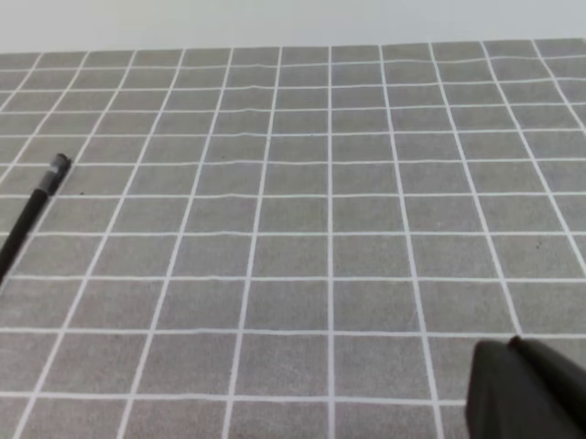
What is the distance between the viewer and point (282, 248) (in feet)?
1.16

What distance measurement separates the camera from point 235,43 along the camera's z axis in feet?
1.87

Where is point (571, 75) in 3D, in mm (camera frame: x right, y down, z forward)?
(259, -145, 504)

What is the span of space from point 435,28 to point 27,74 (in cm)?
40.2

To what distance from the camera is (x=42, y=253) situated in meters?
0.36

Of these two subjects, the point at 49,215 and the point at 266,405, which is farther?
the point at 49,215

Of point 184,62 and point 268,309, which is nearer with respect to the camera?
point 268,309

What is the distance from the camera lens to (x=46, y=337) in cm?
30.8

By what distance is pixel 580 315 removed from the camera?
306 mm

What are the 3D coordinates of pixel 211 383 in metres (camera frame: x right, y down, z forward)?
(-0.036, 0.075, 0.283)

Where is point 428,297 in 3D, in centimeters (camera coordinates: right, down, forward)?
(8.3, 3.5, 32.0)

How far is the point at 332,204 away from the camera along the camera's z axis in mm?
385

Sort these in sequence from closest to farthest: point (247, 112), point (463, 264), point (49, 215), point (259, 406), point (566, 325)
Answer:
point (259, 406), point (566, 325), point (463, 264), point (49, 215), point (247, 112)

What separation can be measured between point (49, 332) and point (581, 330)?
0.29m

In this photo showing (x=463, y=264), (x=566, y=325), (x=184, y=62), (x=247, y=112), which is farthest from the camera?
(x=184, y=62)

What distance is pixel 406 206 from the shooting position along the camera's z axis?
1.249ft

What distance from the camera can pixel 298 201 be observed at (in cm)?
38.9

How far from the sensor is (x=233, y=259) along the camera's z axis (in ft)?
1.15

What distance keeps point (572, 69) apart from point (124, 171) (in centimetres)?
40.7

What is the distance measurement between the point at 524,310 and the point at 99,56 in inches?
18.52

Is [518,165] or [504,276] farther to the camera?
[518,165]

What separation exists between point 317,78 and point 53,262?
0.30 metres
